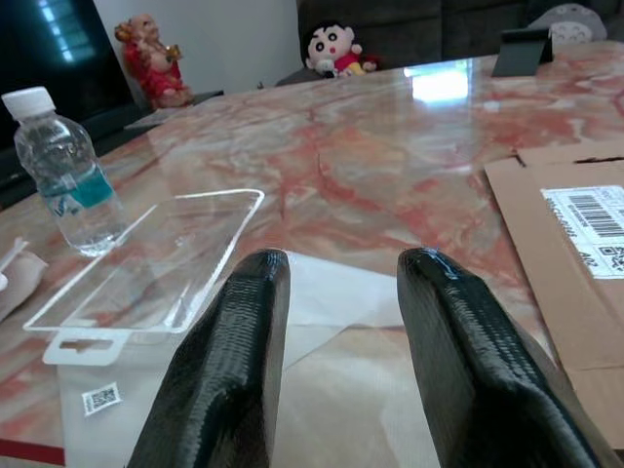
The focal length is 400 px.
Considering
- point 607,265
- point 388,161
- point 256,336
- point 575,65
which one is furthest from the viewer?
point 575,65

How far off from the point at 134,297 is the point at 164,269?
0.106 feet

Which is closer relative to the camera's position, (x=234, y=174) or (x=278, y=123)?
(x=234, y=174)

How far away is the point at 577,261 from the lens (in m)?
0.22

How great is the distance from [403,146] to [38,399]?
376mm

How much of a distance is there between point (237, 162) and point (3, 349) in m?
0.31

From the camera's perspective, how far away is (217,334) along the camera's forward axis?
0.06 m

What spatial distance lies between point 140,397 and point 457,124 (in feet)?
1.39

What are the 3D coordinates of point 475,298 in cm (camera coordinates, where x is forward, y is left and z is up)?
(6.9, -2.8, -1.2)

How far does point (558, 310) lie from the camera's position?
0.20 meters

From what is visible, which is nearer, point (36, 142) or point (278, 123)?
point (36, 142)

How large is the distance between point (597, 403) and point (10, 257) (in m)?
0.36

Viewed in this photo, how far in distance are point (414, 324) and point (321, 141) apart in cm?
42.9

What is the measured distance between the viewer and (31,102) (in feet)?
0.93

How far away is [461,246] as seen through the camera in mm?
259

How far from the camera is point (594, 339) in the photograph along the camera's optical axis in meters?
0.17

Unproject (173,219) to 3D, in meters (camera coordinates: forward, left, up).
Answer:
(0.368, 0.134, 0.012)

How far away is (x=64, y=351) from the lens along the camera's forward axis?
224mm

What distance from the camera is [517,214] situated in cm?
27.4

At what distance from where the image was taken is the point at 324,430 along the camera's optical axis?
16.6cm

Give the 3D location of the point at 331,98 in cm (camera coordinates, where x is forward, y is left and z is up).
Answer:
(70.0, -2.6, 23.7)

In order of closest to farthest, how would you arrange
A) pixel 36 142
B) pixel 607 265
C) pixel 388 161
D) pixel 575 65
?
pixel 607 265 < pixel 36 142 < pixel 388 161 < pixel 575 65

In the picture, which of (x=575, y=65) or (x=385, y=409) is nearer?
(x=385, y=409)
